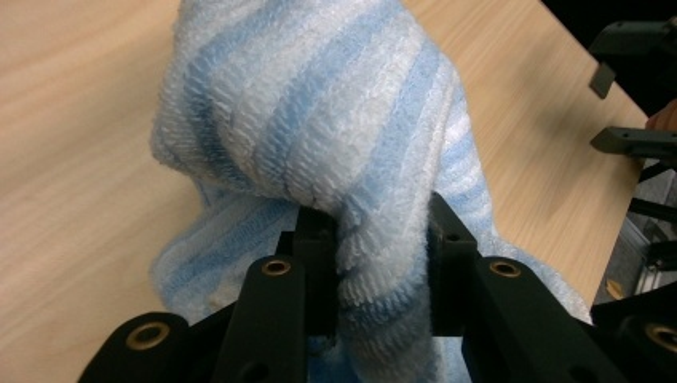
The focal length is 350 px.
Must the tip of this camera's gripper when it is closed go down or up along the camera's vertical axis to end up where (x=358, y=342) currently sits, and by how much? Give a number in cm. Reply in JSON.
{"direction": "down", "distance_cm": 2.8}

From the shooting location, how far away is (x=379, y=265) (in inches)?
2.92

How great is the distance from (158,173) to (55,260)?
0.199 feet

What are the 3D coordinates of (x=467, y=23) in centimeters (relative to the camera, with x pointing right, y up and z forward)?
(11.8, 15.3, 31.2)

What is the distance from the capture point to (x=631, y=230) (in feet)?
4.12

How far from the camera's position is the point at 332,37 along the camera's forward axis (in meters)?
0.08

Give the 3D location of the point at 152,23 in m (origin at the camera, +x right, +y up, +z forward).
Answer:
(-0.112, 0.102, 0.209)

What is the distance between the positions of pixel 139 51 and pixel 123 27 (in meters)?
0.02

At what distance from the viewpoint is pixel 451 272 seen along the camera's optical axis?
0.245ft

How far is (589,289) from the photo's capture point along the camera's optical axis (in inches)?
10.59

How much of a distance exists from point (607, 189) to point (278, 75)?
349mm

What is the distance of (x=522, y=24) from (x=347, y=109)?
350mm

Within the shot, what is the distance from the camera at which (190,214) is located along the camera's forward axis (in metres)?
0.18

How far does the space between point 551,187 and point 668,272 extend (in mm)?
1468

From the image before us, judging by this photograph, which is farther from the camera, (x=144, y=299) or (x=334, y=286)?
(x=144, y=299)

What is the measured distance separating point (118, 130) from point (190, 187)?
4.9 centimetres

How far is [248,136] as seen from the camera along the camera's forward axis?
0.08m

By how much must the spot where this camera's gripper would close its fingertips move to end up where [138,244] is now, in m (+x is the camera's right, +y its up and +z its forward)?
(-0.110, -0.020, 0.060)

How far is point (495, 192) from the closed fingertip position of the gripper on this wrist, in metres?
0.19

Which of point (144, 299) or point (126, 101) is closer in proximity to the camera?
point (144, 299)

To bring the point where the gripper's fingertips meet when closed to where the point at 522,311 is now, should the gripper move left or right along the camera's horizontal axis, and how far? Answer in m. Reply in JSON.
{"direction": "right", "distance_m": 0.020}

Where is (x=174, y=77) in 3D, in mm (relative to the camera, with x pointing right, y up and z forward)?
(-38, 27, 80)

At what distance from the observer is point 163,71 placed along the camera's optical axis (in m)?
0.20

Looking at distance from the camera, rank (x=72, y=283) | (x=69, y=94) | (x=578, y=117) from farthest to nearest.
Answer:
(x=578, y=117) → (x=69, y=94) → (x=72, y=283)

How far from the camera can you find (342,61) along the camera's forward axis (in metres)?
0.08

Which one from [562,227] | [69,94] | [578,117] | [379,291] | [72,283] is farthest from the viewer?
[578,117]

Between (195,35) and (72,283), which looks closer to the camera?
(195,35)
